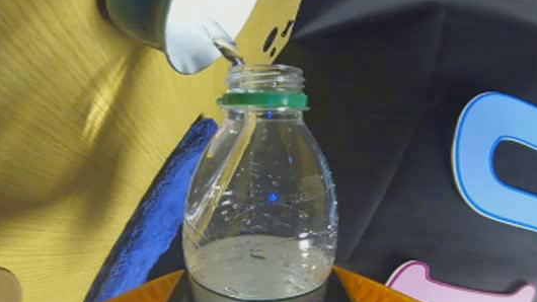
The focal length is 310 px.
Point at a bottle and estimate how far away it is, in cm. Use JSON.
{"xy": [262, 201], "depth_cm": 10.7}
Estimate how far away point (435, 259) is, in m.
0.40
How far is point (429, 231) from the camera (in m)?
0.42
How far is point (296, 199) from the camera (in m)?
0.11
